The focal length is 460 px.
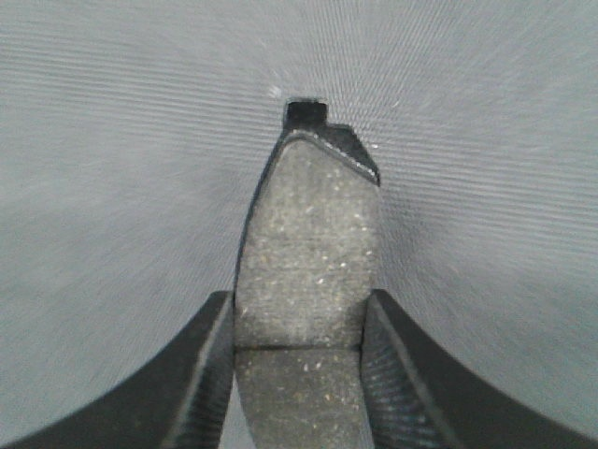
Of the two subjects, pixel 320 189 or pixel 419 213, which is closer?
pixel 320 189

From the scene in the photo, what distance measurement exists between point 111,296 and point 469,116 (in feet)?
0.507

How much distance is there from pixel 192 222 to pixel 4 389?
0.380 ft

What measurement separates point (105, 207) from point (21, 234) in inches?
1.55

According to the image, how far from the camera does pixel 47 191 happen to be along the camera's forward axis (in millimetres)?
189

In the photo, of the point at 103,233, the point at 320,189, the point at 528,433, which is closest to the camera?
the point at 528,433

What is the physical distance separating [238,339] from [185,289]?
0.077 meters

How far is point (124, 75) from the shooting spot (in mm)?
179

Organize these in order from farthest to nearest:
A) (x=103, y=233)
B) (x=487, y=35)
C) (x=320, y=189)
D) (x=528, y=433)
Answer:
(x=103, y=233)
(x=487, y=35)
(x=320, y=189)
(x=528, y=433)

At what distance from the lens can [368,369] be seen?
10.7 centimetres

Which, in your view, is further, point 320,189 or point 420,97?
point 420,97

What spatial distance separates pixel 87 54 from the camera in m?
0.180

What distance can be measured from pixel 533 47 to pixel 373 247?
0.324 ft

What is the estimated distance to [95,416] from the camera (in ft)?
0.216

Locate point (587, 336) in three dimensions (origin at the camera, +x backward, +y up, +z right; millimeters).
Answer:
(-163, -45, 102)

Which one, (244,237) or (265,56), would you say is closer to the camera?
(244,237)

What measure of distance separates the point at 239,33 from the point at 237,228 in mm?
73

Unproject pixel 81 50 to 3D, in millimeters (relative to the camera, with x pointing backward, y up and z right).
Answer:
(-180, 62, -84)

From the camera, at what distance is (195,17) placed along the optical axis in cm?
17.2

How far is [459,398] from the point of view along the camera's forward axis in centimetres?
7.1

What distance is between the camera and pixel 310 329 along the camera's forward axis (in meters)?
0.114

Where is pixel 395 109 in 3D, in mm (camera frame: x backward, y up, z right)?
(-165, 36, 35)

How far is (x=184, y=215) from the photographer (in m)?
0.181
